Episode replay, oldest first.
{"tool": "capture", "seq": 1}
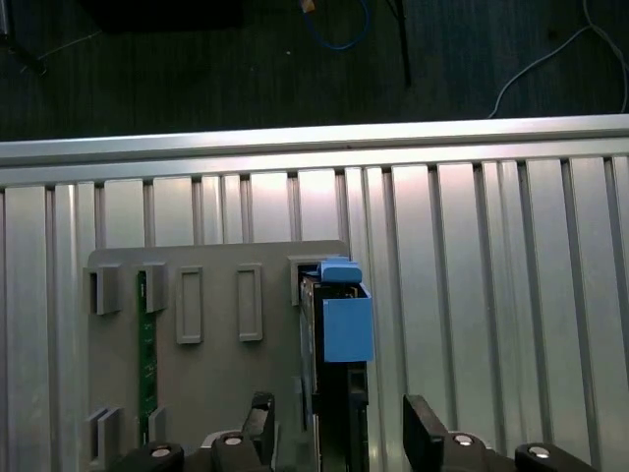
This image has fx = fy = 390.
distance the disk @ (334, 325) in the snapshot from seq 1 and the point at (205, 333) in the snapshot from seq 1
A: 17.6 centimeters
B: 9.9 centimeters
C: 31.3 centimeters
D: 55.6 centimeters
A

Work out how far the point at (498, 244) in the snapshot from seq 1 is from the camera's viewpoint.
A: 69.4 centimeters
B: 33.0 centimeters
B

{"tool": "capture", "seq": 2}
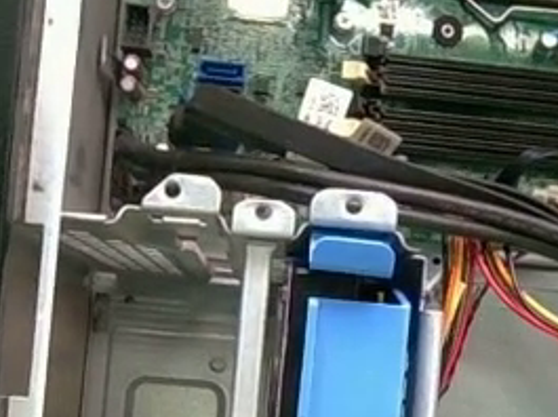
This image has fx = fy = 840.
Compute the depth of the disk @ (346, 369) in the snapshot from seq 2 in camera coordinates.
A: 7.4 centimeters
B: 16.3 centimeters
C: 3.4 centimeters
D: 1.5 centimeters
B

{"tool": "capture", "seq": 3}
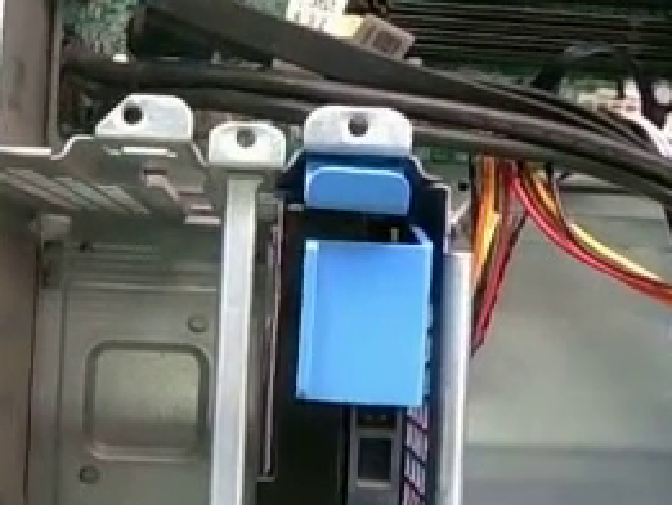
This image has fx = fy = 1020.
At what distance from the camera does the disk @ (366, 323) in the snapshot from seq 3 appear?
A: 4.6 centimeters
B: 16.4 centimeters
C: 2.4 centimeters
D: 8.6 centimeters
B

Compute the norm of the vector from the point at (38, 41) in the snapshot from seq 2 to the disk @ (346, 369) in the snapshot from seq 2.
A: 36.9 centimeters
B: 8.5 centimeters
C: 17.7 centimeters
B

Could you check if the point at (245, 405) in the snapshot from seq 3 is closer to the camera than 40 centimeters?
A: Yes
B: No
A

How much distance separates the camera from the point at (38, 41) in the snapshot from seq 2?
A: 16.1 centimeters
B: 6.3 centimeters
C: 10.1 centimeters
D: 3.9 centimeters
A

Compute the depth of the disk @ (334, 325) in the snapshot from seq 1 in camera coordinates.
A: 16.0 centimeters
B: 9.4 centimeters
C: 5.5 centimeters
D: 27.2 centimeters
A

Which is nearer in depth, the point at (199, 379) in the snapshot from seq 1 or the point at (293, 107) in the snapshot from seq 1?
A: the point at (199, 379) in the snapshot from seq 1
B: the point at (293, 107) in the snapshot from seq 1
A

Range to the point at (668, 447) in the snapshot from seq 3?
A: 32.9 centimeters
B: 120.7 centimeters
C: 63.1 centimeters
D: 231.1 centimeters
A

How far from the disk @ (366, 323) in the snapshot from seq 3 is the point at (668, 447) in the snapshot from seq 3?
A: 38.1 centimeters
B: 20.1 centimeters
B

